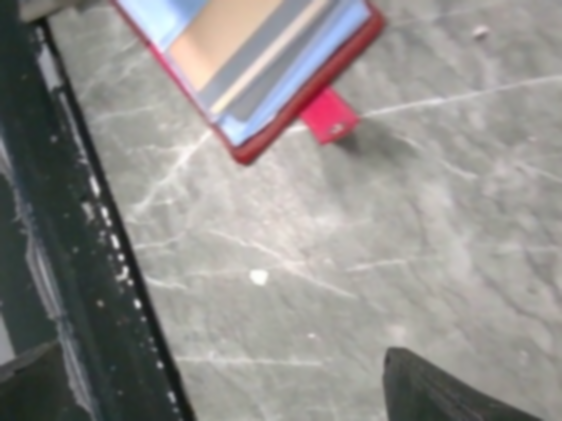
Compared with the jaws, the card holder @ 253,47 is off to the right.
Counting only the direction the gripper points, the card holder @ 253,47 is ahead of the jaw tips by 21.0 cm.
